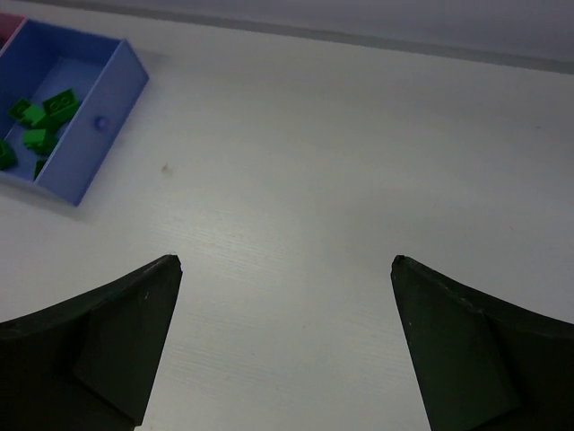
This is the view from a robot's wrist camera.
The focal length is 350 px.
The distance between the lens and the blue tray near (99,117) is 459 millimeters.
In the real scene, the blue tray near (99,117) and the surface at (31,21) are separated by 189 millimeters, point to point.
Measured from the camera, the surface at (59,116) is 495 millimeters away.
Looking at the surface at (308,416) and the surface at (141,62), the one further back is the surface at (141,62).
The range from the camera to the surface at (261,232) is 432 millimeters.
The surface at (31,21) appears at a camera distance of 495 millimeters.
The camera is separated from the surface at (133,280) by 112 millimeters.
